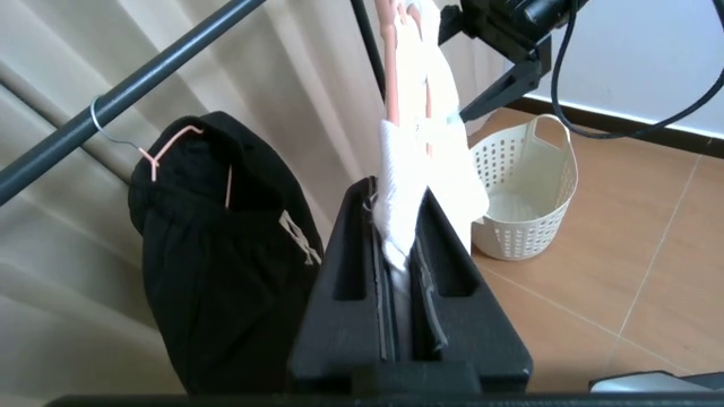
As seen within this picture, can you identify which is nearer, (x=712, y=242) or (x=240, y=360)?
(x=240, y=360)

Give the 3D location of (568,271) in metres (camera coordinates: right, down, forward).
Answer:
(0.696, 0.224, 1.211)

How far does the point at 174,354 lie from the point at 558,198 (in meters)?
1.229

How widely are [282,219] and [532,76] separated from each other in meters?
0.371

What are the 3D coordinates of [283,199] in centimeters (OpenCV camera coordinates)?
(-11.5, -0.7, 56.3)

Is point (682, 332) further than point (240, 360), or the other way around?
point (682, 332)

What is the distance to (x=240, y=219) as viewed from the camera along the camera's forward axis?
0.458 meters

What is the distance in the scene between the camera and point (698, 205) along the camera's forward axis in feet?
3.818

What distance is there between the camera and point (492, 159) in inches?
52.43

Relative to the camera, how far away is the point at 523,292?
1230 mm

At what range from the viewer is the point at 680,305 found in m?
1.040

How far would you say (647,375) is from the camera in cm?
80.9

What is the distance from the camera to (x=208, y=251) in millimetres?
420

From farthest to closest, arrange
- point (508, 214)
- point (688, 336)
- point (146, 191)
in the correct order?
point (508, 214), point (688, 336), point (146, 191)

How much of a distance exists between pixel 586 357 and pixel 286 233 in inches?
39.79

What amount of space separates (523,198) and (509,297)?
1.289ft

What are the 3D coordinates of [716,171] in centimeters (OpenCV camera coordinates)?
(118.0, -10.9, 120.0)

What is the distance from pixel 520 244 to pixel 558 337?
0.301 meters

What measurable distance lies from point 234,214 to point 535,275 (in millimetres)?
1121

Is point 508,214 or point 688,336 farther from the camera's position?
point 508,214

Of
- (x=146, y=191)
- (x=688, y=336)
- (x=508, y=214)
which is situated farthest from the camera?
(x=508, y=214)

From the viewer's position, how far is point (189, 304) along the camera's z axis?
384mm

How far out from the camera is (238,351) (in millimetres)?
436
